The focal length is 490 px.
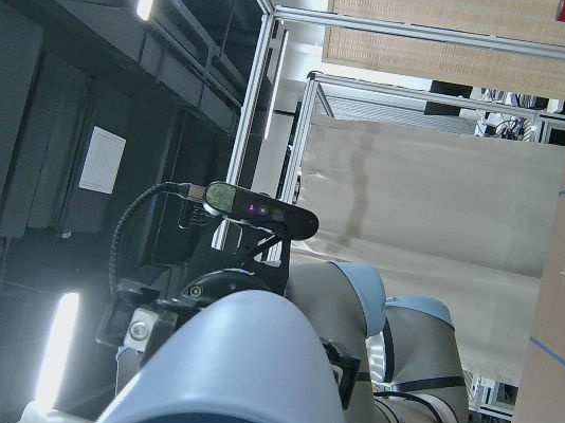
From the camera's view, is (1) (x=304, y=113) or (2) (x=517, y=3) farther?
(1) (x=304, y=113)

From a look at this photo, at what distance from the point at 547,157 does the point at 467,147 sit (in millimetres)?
291

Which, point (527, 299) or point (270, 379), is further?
point (527, 299)

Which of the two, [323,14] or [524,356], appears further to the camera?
[524,356]

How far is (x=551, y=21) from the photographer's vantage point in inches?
65.33

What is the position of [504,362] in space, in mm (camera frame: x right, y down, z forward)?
(813, 554, 1770)

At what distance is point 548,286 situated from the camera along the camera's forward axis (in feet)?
4.089

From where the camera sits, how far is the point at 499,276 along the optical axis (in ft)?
5.867

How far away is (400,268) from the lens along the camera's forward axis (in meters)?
1.911

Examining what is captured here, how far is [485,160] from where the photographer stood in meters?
1.862

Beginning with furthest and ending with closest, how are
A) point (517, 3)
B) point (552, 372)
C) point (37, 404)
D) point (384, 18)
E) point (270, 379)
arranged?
point (384, 18) → point (517, 3) → point (552, 372) → point (37, 404) → point (270, 379)

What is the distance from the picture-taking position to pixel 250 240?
1.256ft

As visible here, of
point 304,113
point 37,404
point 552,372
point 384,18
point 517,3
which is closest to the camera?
point 37,404

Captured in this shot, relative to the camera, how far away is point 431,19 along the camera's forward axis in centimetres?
179.1

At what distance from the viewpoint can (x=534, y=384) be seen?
120.0 cm

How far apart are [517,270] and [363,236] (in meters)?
0.595

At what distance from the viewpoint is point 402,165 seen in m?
1.962

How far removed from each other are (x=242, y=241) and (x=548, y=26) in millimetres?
1748

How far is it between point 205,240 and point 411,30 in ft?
3.958

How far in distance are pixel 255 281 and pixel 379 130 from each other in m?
1.749

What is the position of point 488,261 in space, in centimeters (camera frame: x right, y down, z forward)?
(78.3, 19.2, 183.2)

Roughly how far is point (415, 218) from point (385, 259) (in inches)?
8.00

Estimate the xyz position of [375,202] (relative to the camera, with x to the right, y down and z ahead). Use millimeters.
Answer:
(380, -37, 1988)
